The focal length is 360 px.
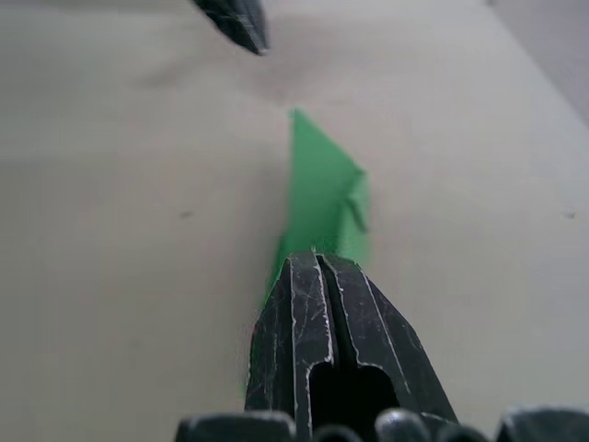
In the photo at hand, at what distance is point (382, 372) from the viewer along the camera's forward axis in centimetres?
5.8

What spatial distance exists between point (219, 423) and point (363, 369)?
24 millimetres

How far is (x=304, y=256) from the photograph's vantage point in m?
0.082

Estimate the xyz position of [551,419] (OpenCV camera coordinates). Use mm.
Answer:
(32, 25, 44)

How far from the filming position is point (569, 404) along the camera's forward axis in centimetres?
16.1

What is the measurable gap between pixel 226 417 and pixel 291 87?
22.8cm

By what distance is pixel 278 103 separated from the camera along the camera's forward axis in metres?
0.235

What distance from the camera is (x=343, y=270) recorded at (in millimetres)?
78

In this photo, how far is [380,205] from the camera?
199 millimetres

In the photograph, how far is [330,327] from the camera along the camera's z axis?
64mm

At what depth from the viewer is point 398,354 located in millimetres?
61

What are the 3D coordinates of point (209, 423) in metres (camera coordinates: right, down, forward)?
(-0.011, 0.027, 0.046)

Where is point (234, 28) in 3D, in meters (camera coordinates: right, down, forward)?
(-0.034, -0.105, 0.198)

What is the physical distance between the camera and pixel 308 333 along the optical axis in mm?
62
